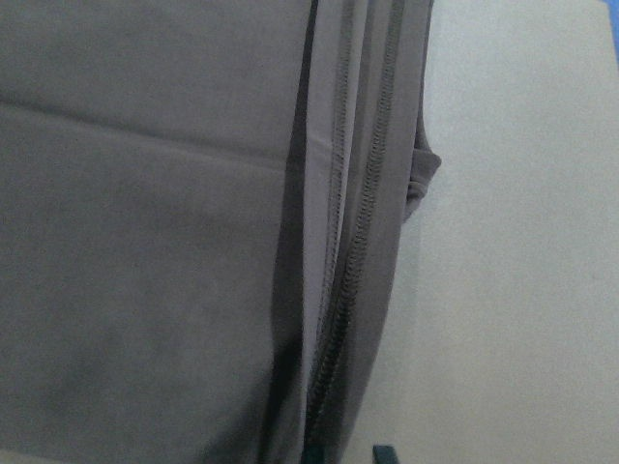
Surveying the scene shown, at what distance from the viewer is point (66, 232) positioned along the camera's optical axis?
0.177 m

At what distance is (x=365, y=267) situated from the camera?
0.198 m

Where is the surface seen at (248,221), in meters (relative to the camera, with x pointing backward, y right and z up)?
(-0.196, -0.027, 0.004)

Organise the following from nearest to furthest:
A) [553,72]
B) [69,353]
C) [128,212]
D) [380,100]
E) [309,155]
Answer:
[69,353]
[128,212]
[309,155]
[380,100]
[553,72]

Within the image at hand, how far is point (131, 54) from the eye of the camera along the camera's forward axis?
21.4 centimetres

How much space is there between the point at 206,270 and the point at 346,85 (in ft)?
0.403

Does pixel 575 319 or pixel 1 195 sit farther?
pixel 575 319

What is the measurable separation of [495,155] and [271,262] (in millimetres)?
142

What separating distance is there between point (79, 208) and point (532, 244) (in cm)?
21.4

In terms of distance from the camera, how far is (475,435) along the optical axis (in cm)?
18.7

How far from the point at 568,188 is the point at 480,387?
12.7cm

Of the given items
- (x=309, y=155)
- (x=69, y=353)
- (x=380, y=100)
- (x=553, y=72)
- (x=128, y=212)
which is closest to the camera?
(x=69, y=353)

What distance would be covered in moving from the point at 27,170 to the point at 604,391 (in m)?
0.273

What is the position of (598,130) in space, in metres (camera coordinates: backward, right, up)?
(-0.273, 0.176, 0.061)

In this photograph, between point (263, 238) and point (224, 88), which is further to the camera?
point (224, 88)

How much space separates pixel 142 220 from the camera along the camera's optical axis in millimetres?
186

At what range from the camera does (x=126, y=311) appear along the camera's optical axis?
0.171 meters

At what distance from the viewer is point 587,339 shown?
0.711ft

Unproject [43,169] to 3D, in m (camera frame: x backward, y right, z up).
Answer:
(-0.184, -0.110, 0.025)

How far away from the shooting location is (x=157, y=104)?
0.207m

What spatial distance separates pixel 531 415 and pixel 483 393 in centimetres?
2.4

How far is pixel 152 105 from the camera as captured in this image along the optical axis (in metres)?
0.206

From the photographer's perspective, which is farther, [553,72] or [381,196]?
[553,72]
